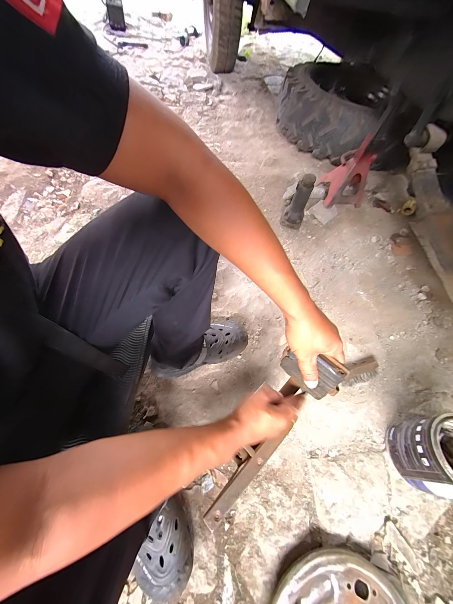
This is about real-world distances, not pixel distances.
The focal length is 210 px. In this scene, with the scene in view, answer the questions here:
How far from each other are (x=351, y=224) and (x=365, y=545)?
0.98 metres

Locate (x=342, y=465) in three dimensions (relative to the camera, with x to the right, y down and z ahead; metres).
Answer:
(0.283, 0.400, 0.523)

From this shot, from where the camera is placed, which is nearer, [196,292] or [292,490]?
[196,292]

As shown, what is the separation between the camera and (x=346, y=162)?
832mm

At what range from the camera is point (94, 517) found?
7.56 inches

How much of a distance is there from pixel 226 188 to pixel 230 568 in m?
0.71

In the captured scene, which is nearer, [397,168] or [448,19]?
[448,19]

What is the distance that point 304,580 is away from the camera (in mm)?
417

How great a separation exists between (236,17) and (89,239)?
5.415ft

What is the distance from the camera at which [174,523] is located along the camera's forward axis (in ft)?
1.36

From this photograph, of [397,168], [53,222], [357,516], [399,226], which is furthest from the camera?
[397,168]

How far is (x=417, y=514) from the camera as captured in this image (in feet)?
1.62

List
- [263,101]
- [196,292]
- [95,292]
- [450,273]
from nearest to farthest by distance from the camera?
[95,292]
[196,292]
[450,273]
[263,101]

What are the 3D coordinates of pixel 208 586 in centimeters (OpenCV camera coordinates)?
(-3.6, 56.8, 42.8)

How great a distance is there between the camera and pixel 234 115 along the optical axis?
1421mm

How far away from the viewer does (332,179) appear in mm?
893

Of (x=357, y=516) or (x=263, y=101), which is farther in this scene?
(x=263, y=101)

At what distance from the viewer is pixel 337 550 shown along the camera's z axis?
1.446 feet

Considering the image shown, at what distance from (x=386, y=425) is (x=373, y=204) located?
2.940ft

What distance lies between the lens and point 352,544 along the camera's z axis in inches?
18.26

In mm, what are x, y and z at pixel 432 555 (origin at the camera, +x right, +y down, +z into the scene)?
(464, 570, 482)

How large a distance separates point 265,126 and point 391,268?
110.7 cm

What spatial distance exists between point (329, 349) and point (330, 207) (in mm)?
835
